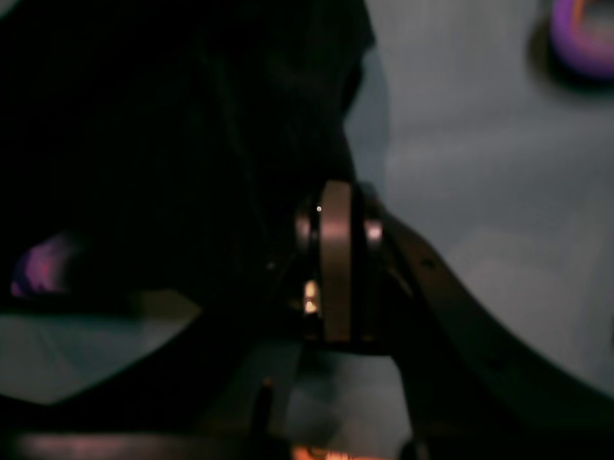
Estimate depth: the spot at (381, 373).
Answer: 0.178 m
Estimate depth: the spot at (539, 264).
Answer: 0.146 m
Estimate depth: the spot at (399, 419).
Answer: 0.174 m
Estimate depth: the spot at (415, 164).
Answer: 0.174 m
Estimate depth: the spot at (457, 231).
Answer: 0.163 m
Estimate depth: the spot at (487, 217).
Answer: 0.157 m
